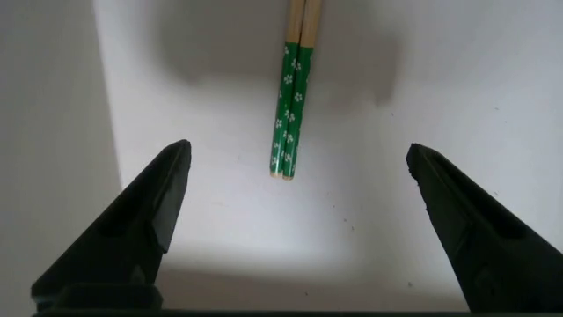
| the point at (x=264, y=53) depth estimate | 16.4 cm. |
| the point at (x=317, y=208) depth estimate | 20.4 cm. |
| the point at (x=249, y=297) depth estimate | 24.5 cm. |
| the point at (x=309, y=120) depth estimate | 17.9 cm. |
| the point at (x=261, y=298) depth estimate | 24.5 cm. |
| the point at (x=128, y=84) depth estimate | 17.2 cm. |
